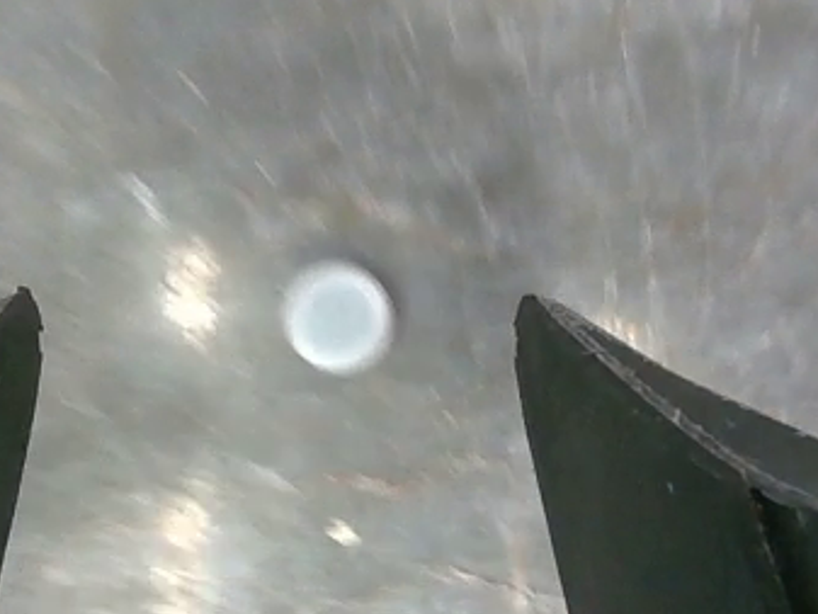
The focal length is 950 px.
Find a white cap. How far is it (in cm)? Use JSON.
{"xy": [338, 316], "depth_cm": 29.5}
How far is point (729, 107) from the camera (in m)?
0.281
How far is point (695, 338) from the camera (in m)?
0.278
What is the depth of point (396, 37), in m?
0.302
